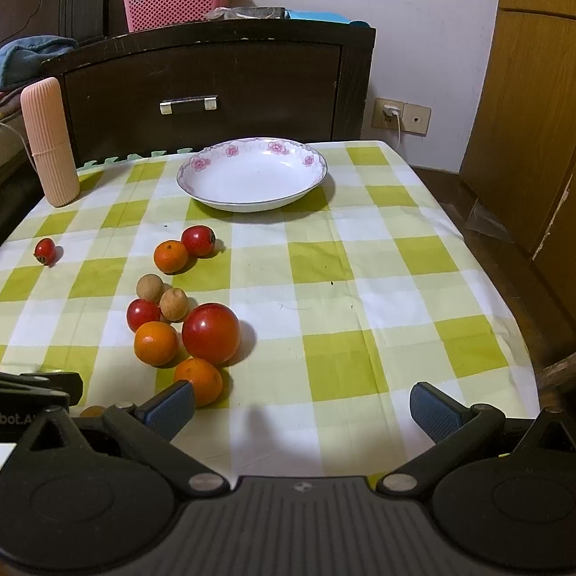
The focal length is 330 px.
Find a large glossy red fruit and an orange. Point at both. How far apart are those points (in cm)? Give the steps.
Large glossy red fruit: at (212, 327), depth ≈ 21.2 cm
Orange: at (207, 380), depth ≈ 19.9 cm
Offset in the image plane ≈ 3.3 cm
Depth offset = 21.2 - 19.9 = 1.3 cm
Straight-line distance = √(offset in the image plane² + depth offset²) = √(3.3² + 1.3²) = 3.5 cm
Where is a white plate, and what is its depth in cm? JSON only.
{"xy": [246, 174], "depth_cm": 40.6}
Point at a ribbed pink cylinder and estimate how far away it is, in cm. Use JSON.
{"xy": [67, 188], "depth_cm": 35.5}
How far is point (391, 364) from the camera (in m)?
0.238
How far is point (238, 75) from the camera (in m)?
0.396
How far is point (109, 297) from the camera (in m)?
0.268
